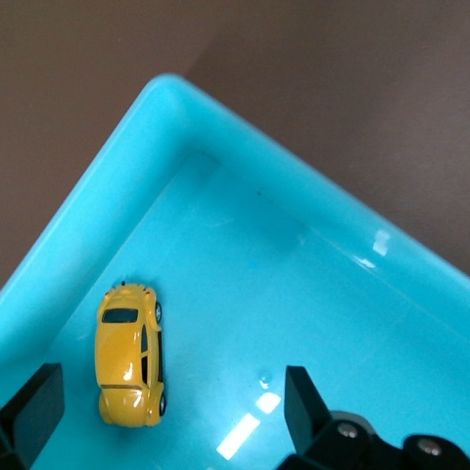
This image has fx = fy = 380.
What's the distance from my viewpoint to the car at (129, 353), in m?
Approximately 0.265 m.
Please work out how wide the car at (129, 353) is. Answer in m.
Approximately 0.051 m.
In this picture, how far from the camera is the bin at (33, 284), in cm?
Approximately 23.1 cm.
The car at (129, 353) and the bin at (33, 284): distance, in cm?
Approximately 8.2 cm.
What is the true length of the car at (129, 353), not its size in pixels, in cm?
Approximately 10.6 cm.
